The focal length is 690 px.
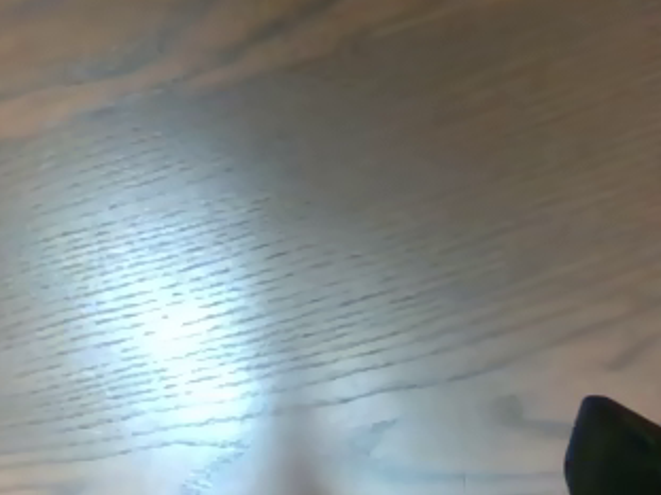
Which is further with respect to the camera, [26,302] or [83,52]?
[26,302]

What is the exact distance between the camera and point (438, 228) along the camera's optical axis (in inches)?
11.95

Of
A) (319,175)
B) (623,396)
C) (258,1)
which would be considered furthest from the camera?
(623,396)

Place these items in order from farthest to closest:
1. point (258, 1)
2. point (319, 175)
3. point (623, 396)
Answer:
point (623, 396) > point (319, 175) > point (258, 1)

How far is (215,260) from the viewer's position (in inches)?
11.83

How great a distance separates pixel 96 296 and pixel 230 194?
79mm

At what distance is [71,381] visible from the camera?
322mm

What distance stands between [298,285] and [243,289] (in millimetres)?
25

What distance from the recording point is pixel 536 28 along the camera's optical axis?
0.269 m

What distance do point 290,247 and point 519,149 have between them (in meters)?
0.102

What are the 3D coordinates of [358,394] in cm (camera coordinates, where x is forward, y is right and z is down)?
(34.0, 1.2, 6.9)

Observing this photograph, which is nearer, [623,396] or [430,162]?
[430,162]

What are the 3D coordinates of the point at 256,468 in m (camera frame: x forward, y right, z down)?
(0.355, -0.039, 0.111)

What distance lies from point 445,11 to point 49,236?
0.187 metres

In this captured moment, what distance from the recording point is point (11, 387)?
1.053 feet

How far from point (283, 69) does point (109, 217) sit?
3.85 inches

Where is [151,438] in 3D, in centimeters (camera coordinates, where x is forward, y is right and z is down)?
(34.1, -8.9, 9.5)

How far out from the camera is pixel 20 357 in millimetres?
314

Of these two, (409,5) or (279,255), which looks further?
(279,255)

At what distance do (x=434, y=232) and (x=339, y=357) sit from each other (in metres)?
0.075

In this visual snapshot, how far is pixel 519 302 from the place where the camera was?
12.76 inches

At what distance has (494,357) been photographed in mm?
336

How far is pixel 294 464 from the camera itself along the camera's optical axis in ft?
1.166
